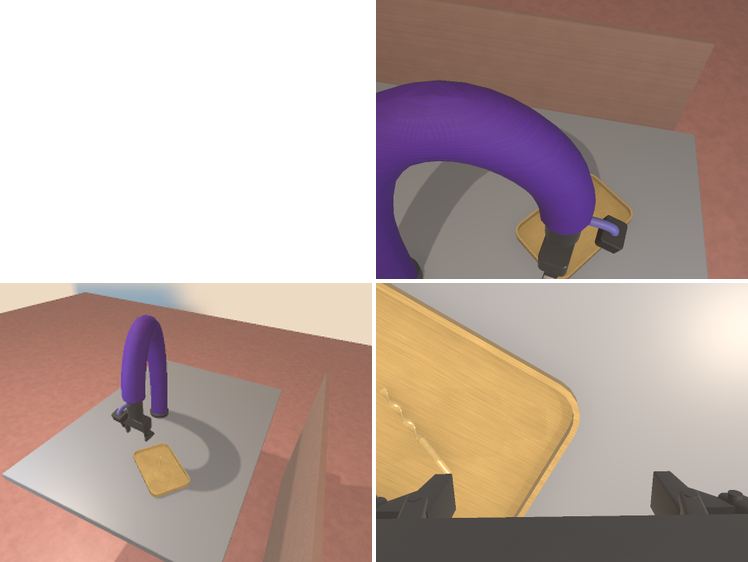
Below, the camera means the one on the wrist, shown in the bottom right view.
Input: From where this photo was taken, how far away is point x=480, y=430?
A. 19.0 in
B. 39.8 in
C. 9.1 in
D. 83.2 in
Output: C
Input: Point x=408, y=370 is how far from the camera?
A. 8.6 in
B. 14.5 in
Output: A
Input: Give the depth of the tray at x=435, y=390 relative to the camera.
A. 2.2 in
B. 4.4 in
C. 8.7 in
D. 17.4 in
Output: C
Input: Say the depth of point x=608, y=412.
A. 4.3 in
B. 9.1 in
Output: B
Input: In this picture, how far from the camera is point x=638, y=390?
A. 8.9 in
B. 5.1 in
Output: A
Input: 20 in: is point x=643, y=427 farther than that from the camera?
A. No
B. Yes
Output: A
